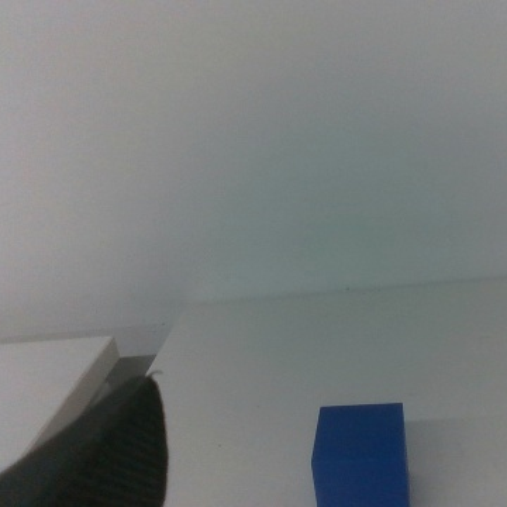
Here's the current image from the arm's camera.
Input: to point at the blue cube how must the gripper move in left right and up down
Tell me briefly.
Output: Roughly 0.9cm to the right and 16.1cm down.
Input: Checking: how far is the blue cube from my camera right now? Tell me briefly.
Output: 34.0cm, roughly.
